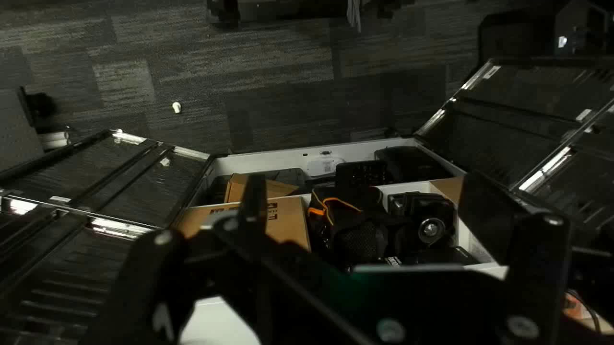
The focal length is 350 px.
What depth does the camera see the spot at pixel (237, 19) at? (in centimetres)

143.1 centimetres

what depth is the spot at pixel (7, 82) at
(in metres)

1.546 metres

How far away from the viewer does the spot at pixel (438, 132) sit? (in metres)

1.318 metres

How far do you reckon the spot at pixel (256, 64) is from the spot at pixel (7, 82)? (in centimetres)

109.7 centimetres

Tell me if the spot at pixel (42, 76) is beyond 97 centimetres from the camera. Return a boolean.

True

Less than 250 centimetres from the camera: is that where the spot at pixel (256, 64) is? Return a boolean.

True

